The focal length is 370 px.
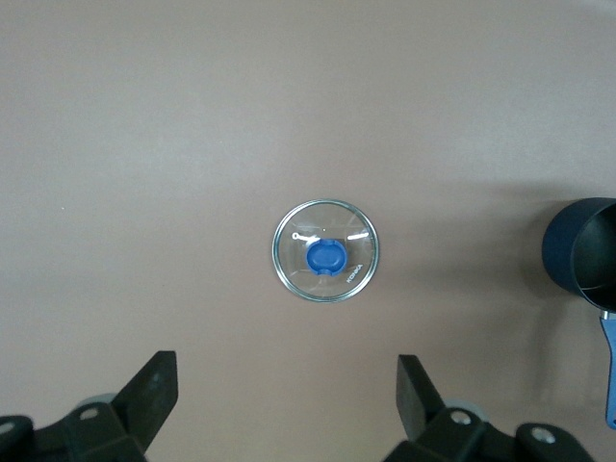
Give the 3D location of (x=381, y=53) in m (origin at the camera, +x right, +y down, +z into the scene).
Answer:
(0.109, -0.279, 0.570)

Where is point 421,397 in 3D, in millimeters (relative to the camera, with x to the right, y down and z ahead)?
(35, 52, 119)

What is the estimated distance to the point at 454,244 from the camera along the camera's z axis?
60.8 cm

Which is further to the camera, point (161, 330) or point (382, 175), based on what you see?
point (161, 330)

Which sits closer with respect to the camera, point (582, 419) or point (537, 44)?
point (537, 44)

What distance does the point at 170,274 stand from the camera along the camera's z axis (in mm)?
626

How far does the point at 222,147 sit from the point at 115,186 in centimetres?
18.9

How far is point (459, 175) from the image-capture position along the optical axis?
1.946 ft

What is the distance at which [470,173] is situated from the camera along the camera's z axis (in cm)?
59.2

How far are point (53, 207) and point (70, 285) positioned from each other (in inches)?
5.29

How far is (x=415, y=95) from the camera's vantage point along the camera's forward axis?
0.578m

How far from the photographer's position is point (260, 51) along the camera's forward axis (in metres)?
0.574

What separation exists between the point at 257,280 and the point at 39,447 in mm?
527

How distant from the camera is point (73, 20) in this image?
573 mm

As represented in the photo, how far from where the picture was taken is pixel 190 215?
2.005ft

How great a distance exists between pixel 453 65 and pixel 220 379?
642 mm

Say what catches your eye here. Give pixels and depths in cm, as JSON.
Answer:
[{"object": "pot", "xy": [583, 256], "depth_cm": 59.9}, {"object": "lid", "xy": [326, 251], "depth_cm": 54.3}]

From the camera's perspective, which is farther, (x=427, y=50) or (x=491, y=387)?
(x=491, y=387)
